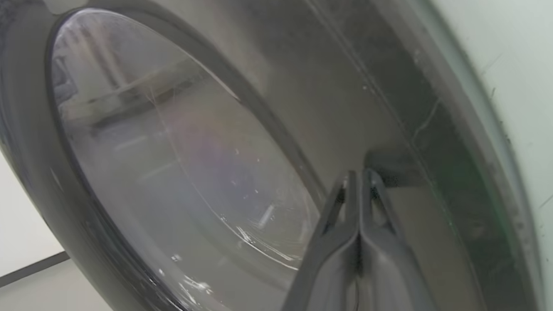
In terms of distance to the camera, between the spot at pixel (45, 302) and the spot at pixel (512, 62) the larger belongs to the spot at pixel (45, 302).
In terms of distance to the camera, between the spot at pixel (524, 38) and the spot at pixel (49, 293) the larger belongs to the spot at pixel (49, 293).
Seen from the camera, the spot at pixel (511, 34) lies at a depth of 3.2 in.
Seen from the camera, the spot at pixel (533, 104) lies at a depth of 3.5 in.
The scene depth at the spot at pixel (477, 6) is 3.3 in.
